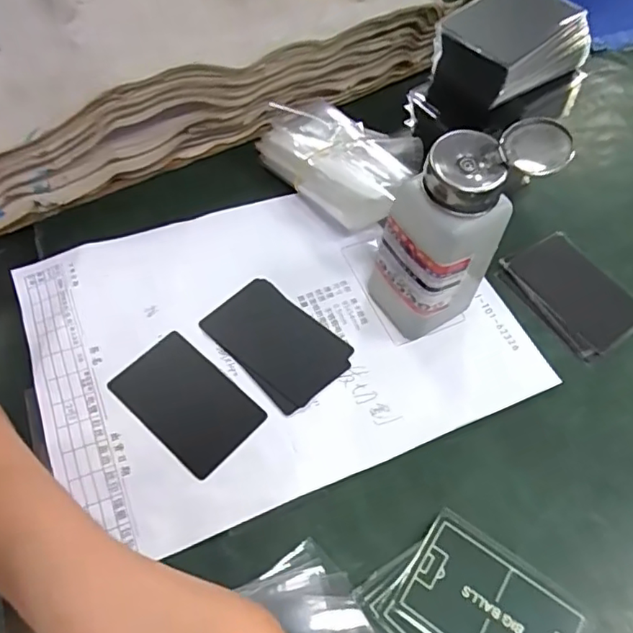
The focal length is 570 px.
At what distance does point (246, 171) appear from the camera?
445mm

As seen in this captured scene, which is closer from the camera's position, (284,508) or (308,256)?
(284,508)

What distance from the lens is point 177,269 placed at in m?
0.39

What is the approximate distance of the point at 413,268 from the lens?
0.32m

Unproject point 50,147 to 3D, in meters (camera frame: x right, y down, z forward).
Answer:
(-0.171, -0.108, 0.364)

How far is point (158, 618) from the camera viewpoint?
0.647 feet

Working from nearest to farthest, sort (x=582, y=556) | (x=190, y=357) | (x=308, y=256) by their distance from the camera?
(x=582, y=556)
(x=190, y=357)
(x=308, y=256)

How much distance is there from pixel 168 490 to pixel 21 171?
223 mm

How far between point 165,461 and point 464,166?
22.5 centimetres

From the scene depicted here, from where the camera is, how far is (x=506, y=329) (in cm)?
37.6

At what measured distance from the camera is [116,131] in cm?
38.7

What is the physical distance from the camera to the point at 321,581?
0.945 ft

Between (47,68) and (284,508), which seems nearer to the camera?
(284,508)

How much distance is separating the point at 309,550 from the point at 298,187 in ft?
0.84

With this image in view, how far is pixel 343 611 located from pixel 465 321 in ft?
0.64

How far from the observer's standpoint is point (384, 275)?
13.68 inches

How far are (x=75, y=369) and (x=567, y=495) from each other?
0.30m

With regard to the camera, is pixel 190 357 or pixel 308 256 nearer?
pixel 190 357

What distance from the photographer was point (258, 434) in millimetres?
329

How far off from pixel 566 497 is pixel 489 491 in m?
0.04

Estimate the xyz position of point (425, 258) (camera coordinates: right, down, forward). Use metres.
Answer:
(0.059, -0.032, 0.307)

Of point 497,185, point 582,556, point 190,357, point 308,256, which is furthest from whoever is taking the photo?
point 308,256

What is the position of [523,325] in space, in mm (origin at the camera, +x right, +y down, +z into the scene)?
(138, 6, 379)
